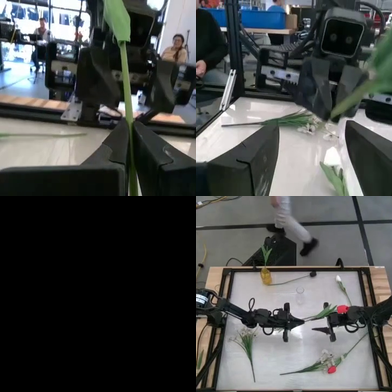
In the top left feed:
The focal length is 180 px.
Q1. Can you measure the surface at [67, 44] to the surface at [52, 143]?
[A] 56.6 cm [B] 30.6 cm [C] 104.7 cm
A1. B

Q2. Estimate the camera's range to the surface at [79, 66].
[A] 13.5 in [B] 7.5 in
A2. B

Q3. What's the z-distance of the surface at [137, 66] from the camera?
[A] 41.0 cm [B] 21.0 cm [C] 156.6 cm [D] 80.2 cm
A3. B

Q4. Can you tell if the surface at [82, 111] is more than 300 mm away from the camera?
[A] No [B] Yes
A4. B

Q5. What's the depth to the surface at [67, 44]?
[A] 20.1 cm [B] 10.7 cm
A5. A

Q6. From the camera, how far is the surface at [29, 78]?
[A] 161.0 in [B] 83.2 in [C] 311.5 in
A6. A

